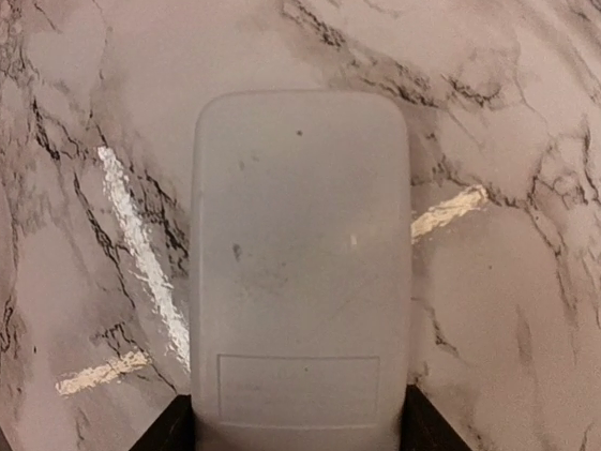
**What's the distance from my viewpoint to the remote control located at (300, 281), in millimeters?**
81 millimeters.

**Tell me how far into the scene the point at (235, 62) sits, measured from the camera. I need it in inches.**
4 inches.

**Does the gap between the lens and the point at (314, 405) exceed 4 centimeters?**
Yep.

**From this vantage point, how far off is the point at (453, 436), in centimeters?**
7 centimeters.

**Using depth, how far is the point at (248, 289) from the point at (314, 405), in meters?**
0.03 meters.

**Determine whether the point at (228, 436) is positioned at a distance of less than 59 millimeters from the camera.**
Nope.

